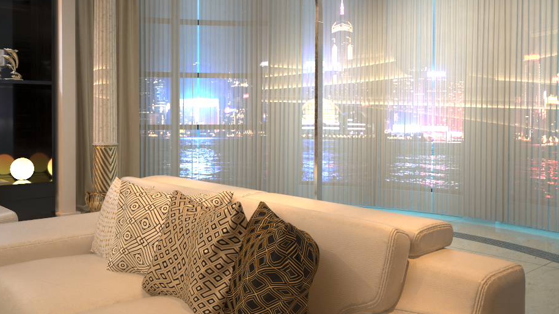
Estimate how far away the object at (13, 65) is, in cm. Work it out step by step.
Edges: (11, 48), (13, 79)
Real size ≈ 28.8 cm
Size in the image = √((13 - 11)² + (79 - 48)²) = 31 px
Focal length ≈ 540 px
Depth = focal length · real size / size in the image = 540 · 28.8 / 31 = 501.7 cm
